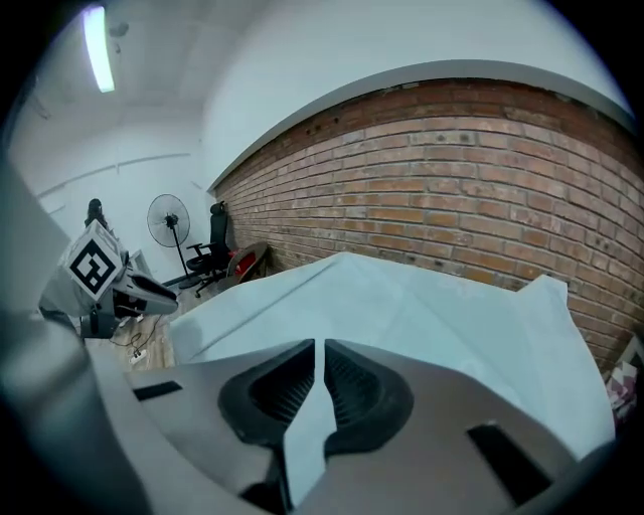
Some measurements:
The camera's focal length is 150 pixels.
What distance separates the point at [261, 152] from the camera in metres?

around 1.004 metres

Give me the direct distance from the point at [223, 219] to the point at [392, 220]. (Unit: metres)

around 2.013 metres

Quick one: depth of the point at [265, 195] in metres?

around 1.125 metres

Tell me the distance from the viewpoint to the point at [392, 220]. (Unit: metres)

around 0.574 metres

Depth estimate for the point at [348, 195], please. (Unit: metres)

around 0.671 metres

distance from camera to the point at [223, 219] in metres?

around 1.764 metres

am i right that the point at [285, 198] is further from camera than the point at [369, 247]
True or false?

true

